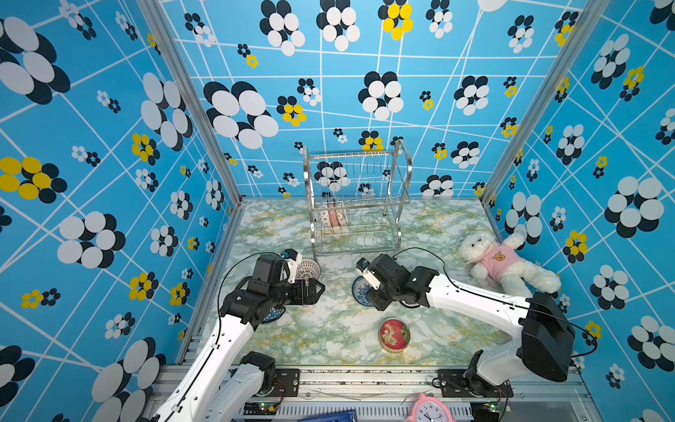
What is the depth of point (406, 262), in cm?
101.3
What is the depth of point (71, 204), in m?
0.522
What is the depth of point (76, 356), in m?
0.536
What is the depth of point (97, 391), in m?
0.576
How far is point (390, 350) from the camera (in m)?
0.790
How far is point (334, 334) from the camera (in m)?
0.842
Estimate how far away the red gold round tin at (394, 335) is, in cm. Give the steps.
Edges: (382, 347), (406, 323)
True size ≈ 10.6 cm
Size in the image = √((406 − 382)² + (347 − 323)²) = 34 px
Focal length ≈ 260 px
Distance from the camera = focal length × true size / size in the image = 260 × 10.6 / 34 = 81.1 cm
